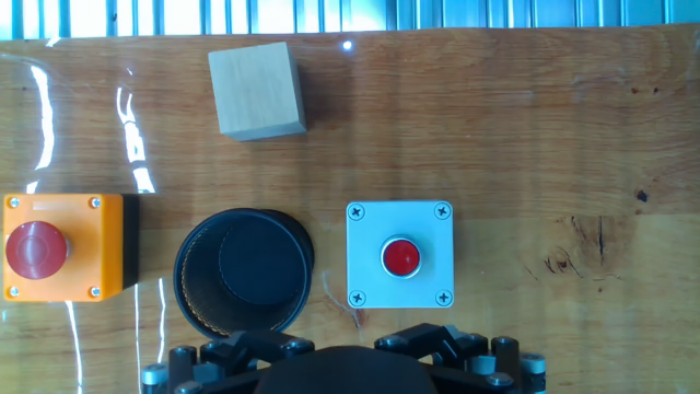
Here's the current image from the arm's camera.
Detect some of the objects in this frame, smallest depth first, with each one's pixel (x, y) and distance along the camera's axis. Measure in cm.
- white box with red button: [399, 254]; 32.7 cm
- orange box with red button: [71, 247]; 35.3 cm
- wooden block: [257, 89]; 36.3 cm
- black cup: [240, 269]; 41.5 cm

